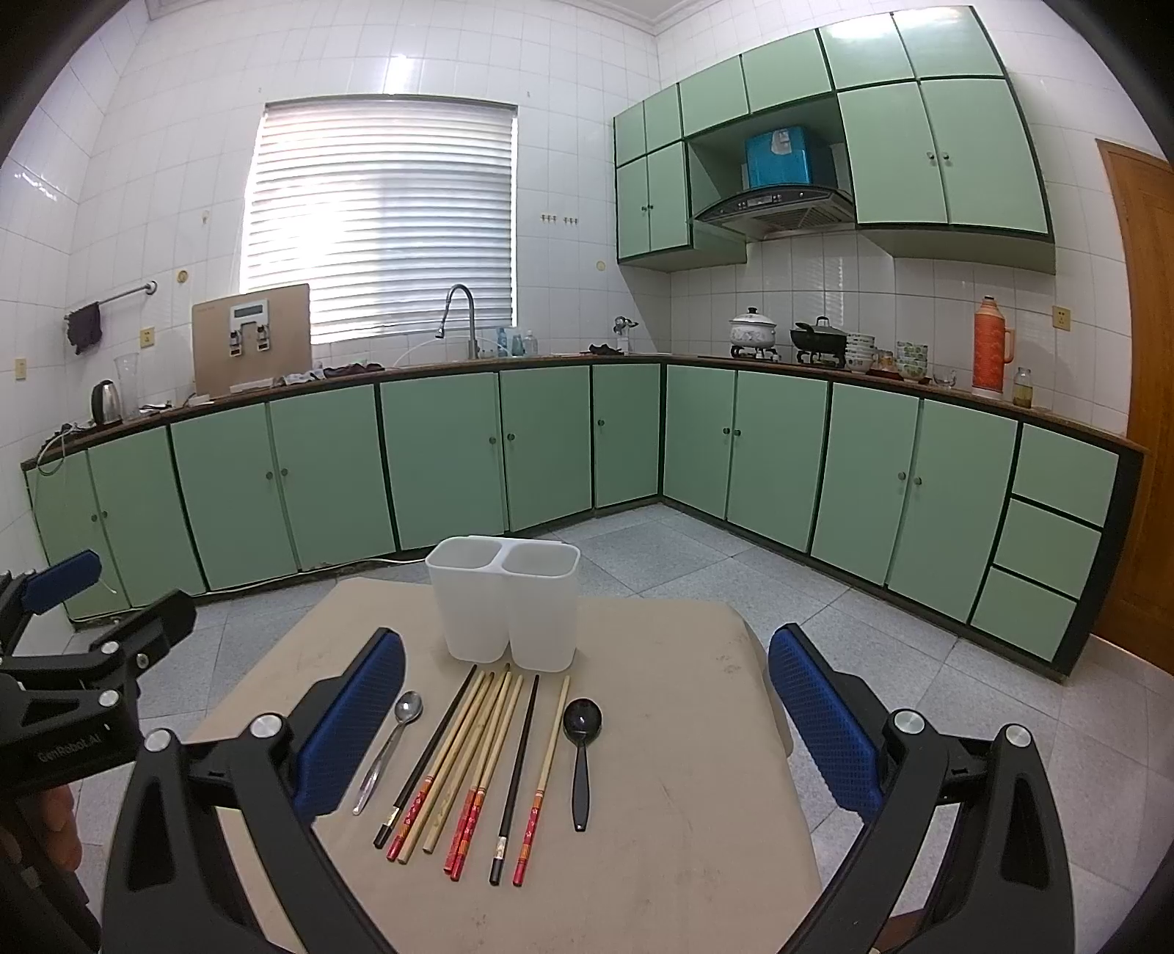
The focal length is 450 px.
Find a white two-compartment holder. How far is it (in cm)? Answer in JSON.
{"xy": [499, 591], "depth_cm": 41.3}
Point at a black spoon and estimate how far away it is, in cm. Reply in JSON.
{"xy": [580, 717], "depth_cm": 36.7}
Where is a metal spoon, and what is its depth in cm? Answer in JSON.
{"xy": [409, 704], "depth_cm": 37.9}
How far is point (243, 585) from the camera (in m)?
1.373
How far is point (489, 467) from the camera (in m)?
1.789
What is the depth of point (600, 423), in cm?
205.3
